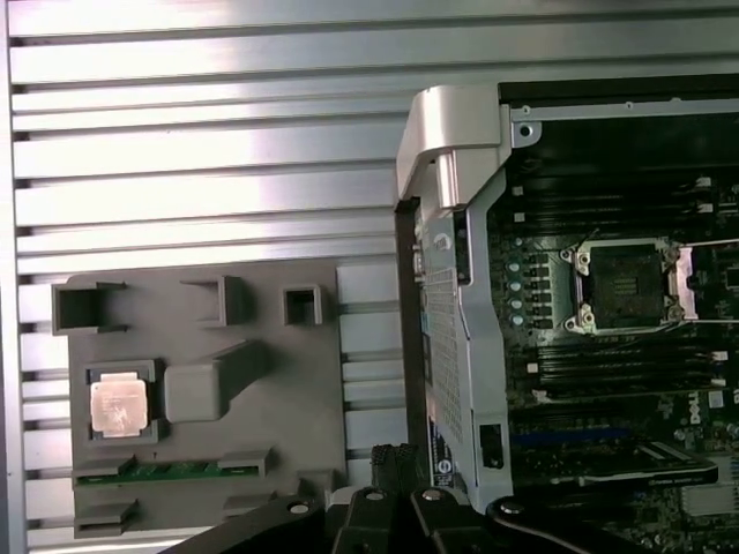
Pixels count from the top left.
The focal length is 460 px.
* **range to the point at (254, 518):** 10 cm.
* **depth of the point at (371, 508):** 10 cm.
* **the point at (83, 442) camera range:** 36 cm.
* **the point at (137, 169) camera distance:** 38 cm.
